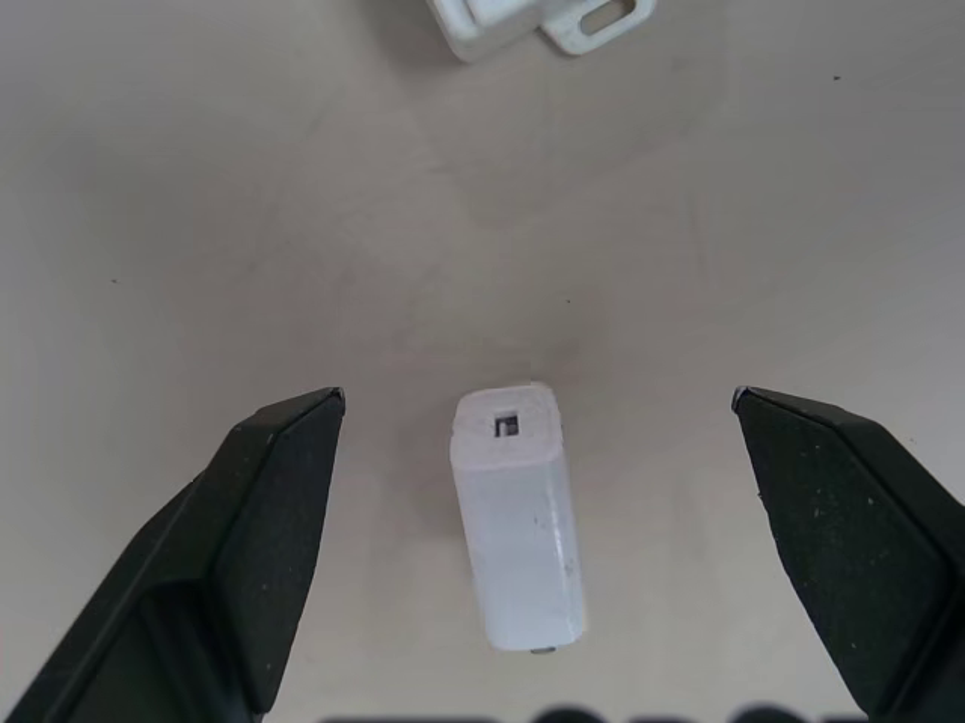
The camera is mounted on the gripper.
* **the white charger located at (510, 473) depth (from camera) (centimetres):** 10.8
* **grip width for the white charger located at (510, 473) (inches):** 0.8
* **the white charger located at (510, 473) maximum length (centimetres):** 5.4
